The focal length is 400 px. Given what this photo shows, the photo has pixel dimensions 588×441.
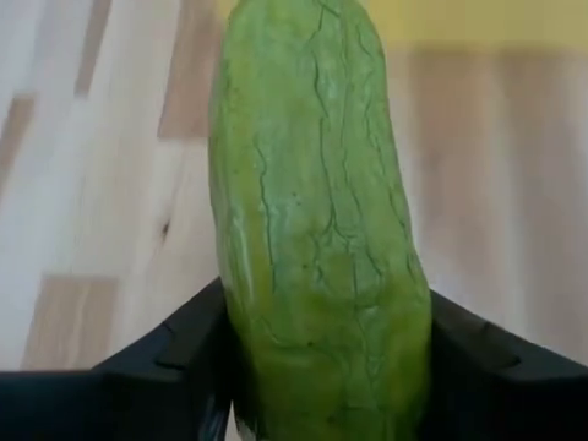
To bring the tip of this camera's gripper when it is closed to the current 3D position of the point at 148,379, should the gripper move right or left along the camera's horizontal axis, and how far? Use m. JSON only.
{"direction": "left", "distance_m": 0.022}

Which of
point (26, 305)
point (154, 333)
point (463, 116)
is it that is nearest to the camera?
point (154, 333)

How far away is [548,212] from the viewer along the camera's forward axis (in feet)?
0.64

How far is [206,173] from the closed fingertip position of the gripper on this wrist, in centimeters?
11.2

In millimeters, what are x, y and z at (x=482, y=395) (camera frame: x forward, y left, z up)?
(63, -29, -27)

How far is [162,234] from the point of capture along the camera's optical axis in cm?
19.0

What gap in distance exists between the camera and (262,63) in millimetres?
81

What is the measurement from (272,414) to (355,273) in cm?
3.0

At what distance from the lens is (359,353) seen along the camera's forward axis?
71mm

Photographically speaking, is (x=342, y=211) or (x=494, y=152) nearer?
(x=342, y=211)

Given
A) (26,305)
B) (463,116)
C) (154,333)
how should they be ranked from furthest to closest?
1. (463,116)
2. (26,305)
3. (154,333)

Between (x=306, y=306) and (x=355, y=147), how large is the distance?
32mm

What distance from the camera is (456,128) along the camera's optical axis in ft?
0.68

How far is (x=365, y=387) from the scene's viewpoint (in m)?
0.07

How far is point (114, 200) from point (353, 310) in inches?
6.38

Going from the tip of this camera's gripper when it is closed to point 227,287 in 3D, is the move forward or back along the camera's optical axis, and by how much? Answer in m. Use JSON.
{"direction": "back", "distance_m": 0.029}

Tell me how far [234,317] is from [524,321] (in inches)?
5.95

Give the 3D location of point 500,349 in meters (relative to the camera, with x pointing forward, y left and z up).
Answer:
(0.066, -0.033, -0.021)

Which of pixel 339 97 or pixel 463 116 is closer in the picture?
pixel 339 97

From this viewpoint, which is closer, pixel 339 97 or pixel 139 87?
pixel 339 97

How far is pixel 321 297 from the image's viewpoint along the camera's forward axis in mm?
72

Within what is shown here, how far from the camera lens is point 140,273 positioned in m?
0.18

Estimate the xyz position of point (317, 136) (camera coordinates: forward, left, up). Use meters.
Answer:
(0.077, -0.004, 0.016)

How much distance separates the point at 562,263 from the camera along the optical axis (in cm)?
18.5

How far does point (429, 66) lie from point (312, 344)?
0.644ft

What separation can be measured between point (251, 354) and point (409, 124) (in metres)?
0.17

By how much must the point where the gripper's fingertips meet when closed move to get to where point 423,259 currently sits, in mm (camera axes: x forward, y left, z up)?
(76, -54, 1)
